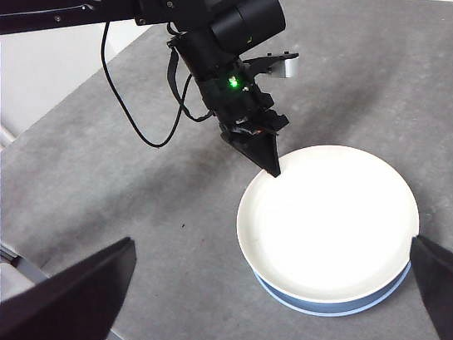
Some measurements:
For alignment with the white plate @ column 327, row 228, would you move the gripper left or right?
right
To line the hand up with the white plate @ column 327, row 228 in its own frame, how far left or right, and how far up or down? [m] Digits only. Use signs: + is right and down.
0.065, 0.166
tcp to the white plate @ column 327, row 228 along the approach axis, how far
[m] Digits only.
0.280
